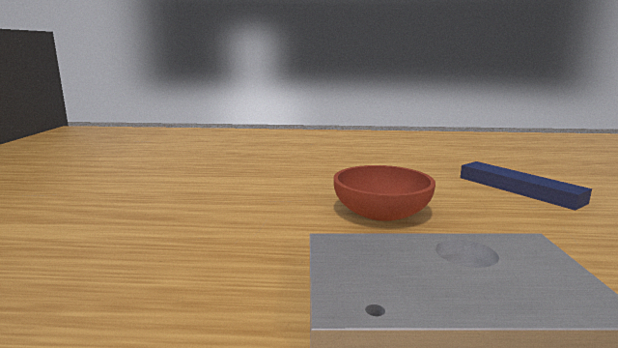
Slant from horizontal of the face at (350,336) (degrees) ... 90°
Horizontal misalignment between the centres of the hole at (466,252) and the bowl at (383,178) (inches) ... 4.8 inches
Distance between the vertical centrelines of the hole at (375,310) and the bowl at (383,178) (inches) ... 7.0 inches
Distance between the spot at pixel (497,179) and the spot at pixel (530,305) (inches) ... 10.0 inches
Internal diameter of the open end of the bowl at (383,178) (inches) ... 3.0 inches
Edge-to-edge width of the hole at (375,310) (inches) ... 0.4 inches
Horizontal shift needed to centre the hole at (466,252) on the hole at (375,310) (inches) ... 3.3 inches
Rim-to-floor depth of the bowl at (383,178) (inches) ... 1.0 inches
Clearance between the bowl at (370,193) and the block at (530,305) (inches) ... 2.0 inches
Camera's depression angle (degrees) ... 17°
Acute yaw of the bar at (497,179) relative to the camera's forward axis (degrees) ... 36°
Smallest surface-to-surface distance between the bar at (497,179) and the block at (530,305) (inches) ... 5.1 inches
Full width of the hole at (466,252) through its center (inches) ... 1.4 inches
